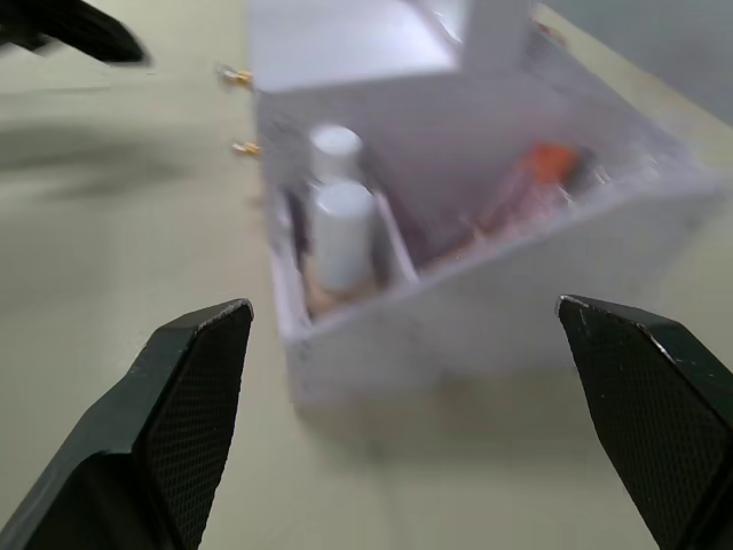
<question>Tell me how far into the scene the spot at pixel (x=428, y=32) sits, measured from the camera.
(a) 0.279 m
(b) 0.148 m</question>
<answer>(a)</answer>
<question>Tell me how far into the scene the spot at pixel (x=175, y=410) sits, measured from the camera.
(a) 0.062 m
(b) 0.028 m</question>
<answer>(a)</answer>
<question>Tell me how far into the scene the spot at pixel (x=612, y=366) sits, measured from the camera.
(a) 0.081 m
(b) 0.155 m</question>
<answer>(a)</answer>
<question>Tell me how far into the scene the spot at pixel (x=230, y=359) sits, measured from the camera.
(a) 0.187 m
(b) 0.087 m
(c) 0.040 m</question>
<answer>(b)</answer>
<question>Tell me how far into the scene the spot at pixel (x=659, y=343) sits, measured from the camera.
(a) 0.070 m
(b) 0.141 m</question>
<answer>(a)</answer>
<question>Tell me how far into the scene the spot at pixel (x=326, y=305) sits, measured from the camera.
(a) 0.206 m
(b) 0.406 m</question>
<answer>(a)</answer>
